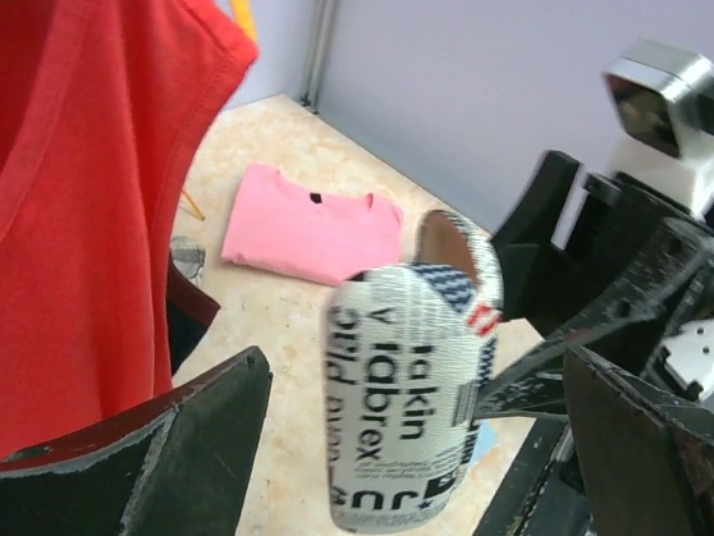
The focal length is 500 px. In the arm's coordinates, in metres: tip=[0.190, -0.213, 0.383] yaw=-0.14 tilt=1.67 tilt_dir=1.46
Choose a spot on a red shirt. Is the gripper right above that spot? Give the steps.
Red shirt: pixel (118, 76)
Spot straight below the gripper: (361, 476)
Offset right in the picture ≈ -0.113 m
Offset up in the picture ≈ 0.079 m
Picture right, in the arm's axes = (cos(yaw), sin(yaw)) = (cos(-0.14), sin(-0.14)) = (0.990, -0.140)
Picture up, in the arm's axes = (-sin(yaw), cos(yaw)) = (0.140, 0.990)
Move = offset right × picture right + offset up × picture up = -0.113 × (0.990, -0.140) + 0.079 × (0.140, 0.990) = (-0.101, 0.094) m
New position = tip + move = (0.190, -0.213) + (-0.101, 0.094) = (0.089, -0.119) m
Length of the move = √((-0.101)² + 0.094²) = 0.138 m
Lined up (within 0.02 m)? 0.138 ≥ 0.02, so no
